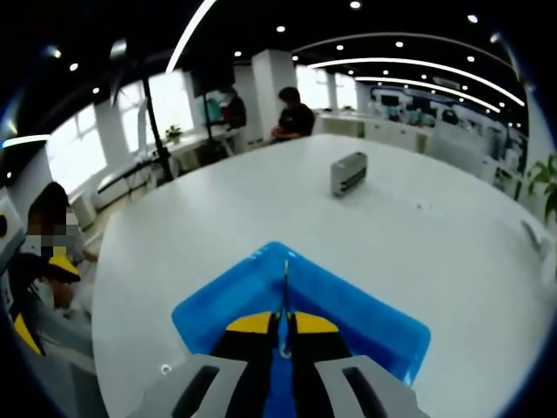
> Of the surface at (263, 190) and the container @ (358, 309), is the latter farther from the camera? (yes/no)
No
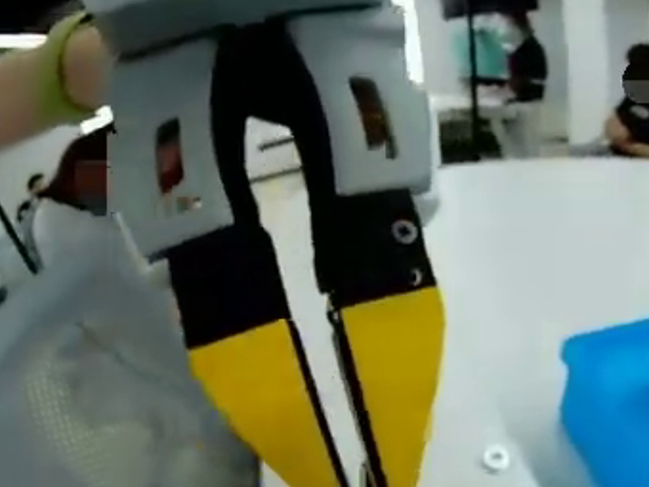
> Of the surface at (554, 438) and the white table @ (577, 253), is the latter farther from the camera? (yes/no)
Yes
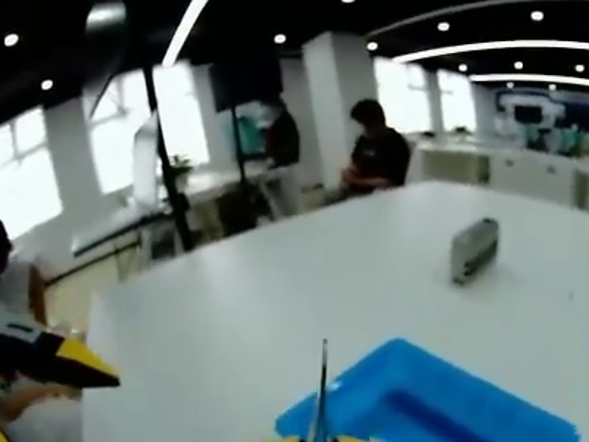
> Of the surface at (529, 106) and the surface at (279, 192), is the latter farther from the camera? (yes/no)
No
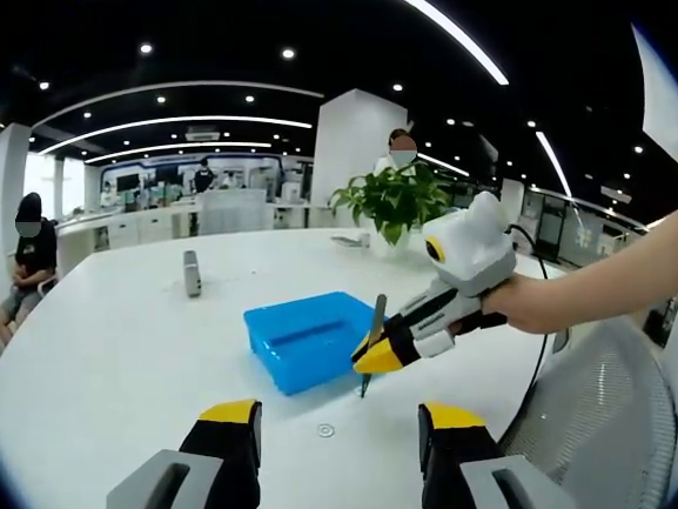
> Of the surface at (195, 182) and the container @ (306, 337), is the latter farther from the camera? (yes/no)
No
